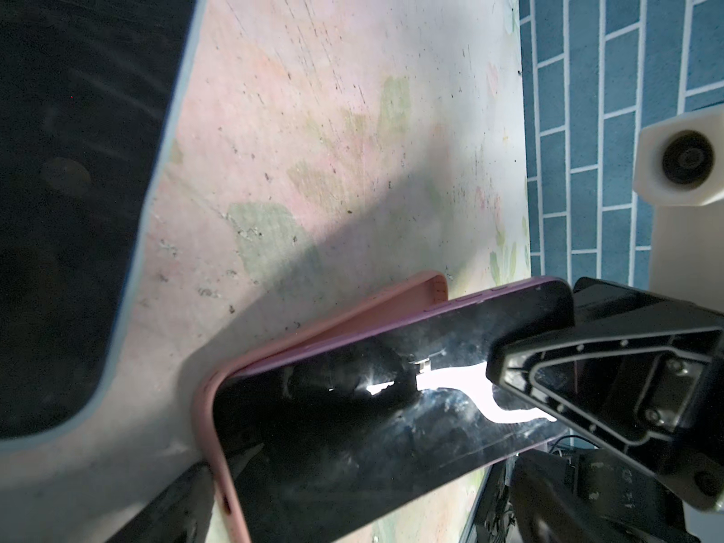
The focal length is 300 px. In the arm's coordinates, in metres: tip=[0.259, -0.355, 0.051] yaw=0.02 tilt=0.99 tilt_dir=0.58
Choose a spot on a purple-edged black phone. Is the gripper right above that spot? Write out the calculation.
Purple-edged black phone: pixel (360, 423)
Where the gripper would land: (319, 456)
Offset right in the picture ≈ 0.012 m
Offset up in the picture ≈ 0.008 m
Picture right, in the arm's axes = (cos(yaw), sin(yaw)) = (cos(0.02), sin(0.02)) = (1.000, 0.020)
Picture up, in the arm's axes = (-sin(yaw), cos(yaw)) = (-0.020, 1.000)
Move = offset right * picture right + offset up * picture up = 0.012 * (1.000, 0.020) + 0.008 * (-0.020, 1.000) = (0.012, 0.008) m
Goal = tip + move = (0.259, -0.355) + (0.012, 0.008) = (0.271, -0.347) m
Distance to move = sqrt(0.012^2 + 0.008^2) = 0.014 m
Lined up (within 0.02 m)? 0.014 < 0.02, so yes
